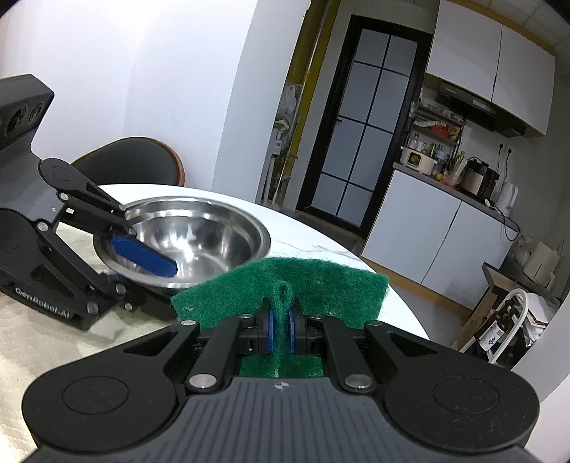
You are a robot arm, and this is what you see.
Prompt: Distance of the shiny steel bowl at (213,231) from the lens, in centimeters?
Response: The depth is 24.7 cm.

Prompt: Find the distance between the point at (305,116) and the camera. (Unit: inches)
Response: 80.2 in or so.

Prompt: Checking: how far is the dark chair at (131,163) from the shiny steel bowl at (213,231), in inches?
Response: Looks like 20.2 in.

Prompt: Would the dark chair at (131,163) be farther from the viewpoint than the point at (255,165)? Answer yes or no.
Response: no

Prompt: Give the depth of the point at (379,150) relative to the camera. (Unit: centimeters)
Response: The point at (379,150) sits about 193.9 cm away.

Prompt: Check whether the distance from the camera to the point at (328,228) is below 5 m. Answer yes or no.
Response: yes

